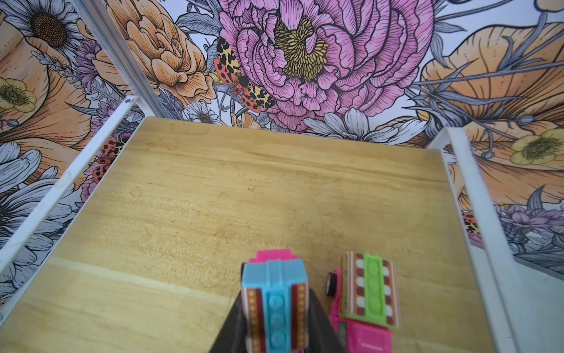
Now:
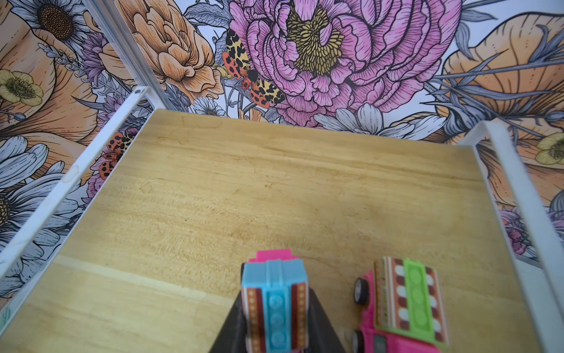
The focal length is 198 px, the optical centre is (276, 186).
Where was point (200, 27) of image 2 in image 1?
[191, 35]
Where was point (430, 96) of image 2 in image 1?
[411, 101]
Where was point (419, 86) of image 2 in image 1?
[400, 91]
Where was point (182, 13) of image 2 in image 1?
[174, 22]
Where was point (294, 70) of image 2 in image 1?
[283, 76]
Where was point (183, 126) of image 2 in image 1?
[172, 133]
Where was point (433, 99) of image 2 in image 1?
[413, 104]
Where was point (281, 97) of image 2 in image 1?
[272, 102]
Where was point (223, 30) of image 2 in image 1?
[214, 38]
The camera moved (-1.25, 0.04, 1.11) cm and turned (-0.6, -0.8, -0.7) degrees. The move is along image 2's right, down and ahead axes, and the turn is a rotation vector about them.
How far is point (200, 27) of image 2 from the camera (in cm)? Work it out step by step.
Match in image 1: (191, 35)
Lens distortion: small, but non-square pixels can throw off triangulation
Estimated depth ≈ 39.3 cm
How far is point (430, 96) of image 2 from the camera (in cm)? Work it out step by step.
Match in image 1: (411, 101)
Lens distortion: small, but non-square pixels can throw off triangulation
Estimated depth ≈ 29.8 cm
